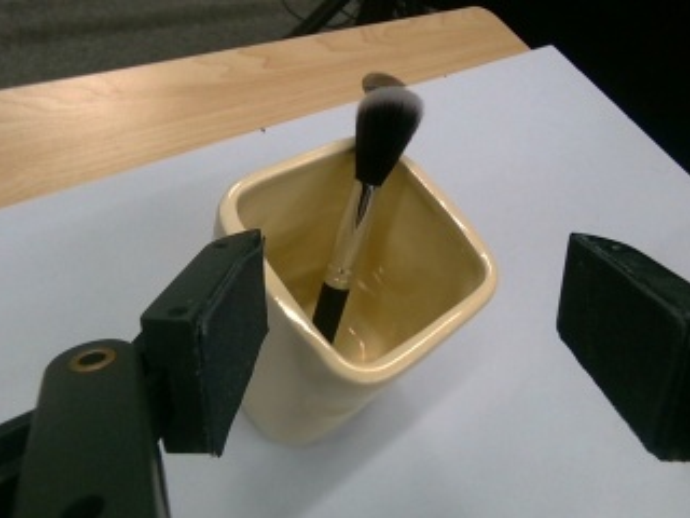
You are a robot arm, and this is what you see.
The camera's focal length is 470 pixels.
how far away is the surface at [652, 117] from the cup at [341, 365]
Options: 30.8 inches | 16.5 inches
30.8 inches
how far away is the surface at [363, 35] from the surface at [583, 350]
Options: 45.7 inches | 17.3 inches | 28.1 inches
17.3 inches
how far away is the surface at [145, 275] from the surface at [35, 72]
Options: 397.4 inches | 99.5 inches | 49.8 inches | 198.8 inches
49.8 inches
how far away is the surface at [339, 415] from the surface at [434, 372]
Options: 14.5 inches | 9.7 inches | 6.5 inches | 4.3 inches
4.3 inches
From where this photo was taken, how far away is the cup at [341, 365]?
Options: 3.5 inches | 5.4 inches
5.4 inches
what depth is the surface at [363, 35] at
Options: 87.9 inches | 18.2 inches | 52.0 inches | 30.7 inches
18.2 inches
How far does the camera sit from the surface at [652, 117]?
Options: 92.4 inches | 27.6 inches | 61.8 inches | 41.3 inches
27.6 inches
